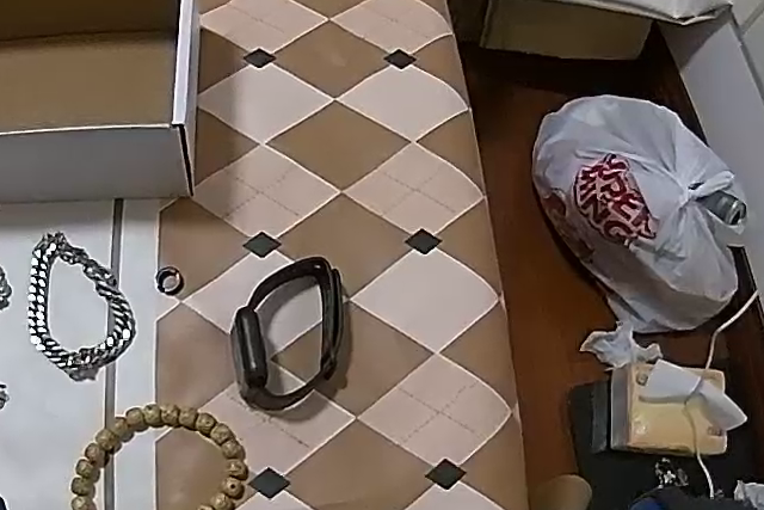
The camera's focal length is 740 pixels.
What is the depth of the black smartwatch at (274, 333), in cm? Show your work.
Real span ≈ 5.5 cm
Edge pixels: (232, 333), (343, 333)
Apparent span = 343 - 232 = 111 px
Distance from the camera = focal length × real span / apparent span = 740 × 5.5 / 111 = 36.7 cm
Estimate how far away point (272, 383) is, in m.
0.354
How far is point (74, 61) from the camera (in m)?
0.411
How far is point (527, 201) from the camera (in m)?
0.902
